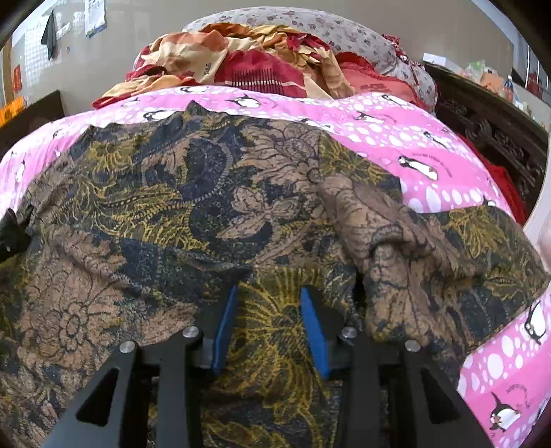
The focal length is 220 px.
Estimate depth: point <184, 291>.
Around 0.104 metres
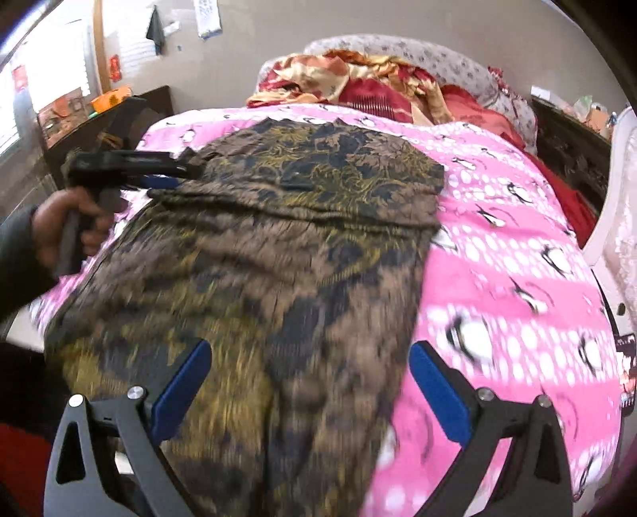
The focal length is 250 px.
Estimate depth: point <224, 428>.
Around 0.127 metres
